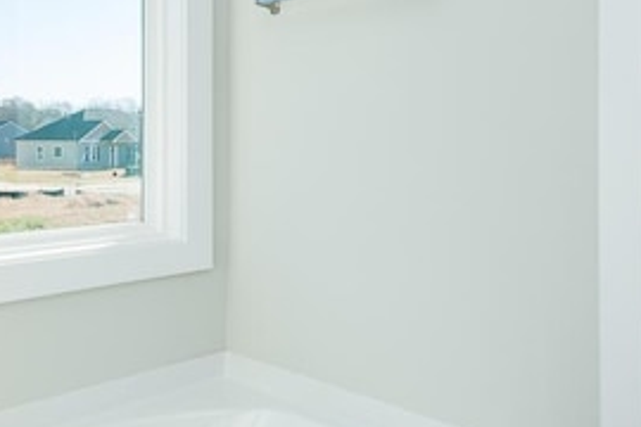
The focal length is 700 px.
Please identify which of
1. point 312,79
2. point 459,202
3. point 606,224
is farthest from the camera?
point 312,79

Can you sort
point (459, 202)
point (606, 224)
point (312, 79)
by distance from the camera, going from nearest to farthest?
point (606, 224)
point (459, 202)
point (312, 79)

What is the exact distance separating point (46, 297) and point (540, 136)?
1.21 metres

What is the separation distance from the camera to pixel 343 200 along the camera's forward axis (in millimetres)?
1750

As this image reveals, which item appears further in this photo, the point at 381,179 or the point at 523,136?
the point at 381,179

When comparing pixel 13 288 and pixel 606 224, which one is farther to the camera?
pixel 13 288

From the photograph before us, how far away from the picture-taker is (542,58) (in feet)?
4.44

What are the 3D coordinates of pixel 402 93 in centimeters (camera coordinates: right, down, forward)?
(19, -28, 160)

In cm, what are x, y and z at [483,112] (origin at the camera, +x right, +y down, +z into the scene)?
(34, -22, 145)

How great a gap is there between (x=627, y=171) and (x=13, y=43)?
147 centimetres

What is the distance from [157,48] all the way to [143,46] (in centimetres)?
4

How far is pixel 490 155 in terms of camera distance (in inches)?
57.2

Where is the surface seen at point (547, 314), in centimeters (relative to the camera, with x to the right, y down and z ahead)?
(45, 20, 141)

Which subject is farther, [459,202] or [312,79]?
[312,79]

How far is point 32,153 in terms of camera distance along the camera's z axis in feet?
5.92

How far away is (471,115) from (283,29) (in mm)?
638

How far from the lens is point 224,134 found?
6.67 feet

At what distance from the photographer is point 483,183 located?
1.47m

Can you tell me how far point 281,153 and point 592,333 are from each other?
0.92 metres

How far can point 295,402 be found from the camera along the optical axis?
75.2 inches

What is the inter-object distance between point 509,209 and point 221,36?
3.32 feet

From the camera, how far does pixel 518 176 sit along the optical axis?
1414 mm

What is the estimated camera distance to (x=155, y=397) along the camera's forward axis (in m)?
1.94
